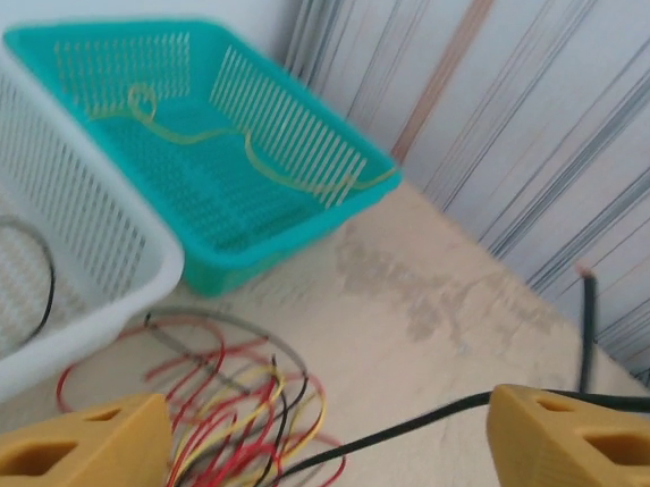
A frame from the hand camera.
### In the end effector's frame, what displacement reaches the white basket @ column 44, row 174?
left: 0.247 m, then down: 0.041 m, then forward: 0.304 m

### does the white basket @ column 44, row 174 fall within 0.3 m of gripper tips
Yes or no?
no

